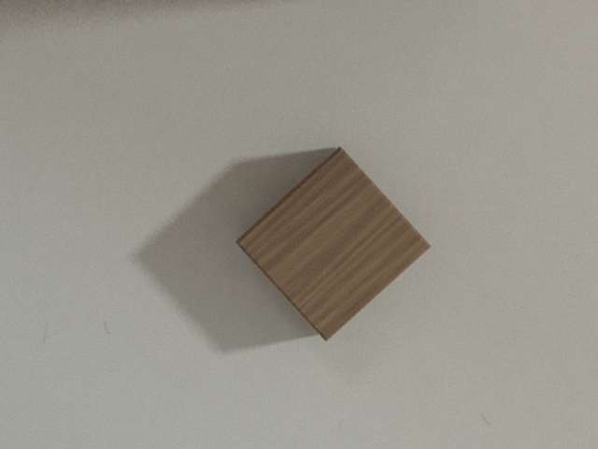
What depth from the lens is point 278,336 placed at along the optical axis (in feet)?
1.811

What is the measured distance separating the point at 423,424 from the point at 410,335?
0.098ft

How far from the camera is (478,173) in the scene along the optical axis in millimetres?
549

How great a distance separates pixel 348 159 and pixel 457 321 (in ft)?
0.226

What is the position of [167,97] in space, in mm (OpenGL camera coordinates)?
(-43, 41, -548)

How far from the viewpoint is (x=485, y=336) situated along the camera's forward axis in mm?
552

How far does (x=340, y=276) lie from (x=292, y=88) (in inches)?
2.60

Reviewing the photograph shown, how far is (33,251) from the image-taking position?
551 mm

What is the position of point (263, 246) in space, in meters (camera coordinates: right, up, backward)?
(-0.011, -0.007, -0.527)

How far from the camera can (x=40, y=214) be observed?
1.804 feet

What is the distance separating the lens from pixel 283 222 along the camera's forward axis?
1.728 feet

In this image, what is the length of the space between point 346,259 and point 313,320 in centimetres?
2.2

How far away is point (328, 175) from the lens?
526mm

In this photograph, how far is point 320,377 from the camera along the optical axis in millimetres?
553

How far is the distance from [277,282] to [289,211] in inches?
0.89

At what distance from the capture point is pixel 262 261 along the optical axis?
527mm

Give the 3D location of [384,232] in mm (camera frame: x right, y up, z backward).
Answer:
(27, -2, -527)

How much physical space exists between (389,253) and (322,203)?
26mm
